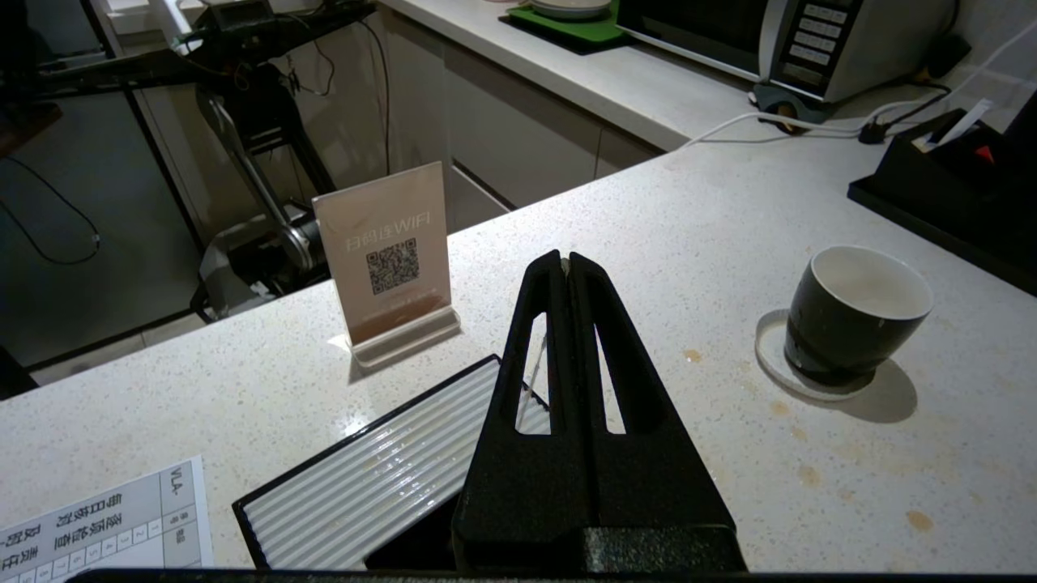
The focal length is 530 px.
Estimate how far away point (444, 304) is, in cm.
49.9
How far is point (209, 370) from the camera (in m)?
0.444
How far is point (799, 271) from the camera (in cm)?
57.3
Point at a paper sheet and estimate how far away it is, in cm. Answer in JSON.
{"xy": [138, 525], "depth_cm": 34.4}
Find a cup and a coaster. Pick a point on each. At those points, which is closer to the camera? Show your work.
Cup: at (837, 304), depth ≈ 39.7 cm
Coaster: at (772, 359), depth ≈ 47.8 cm
Depths: 39.7 < 47.8
Answer: cup
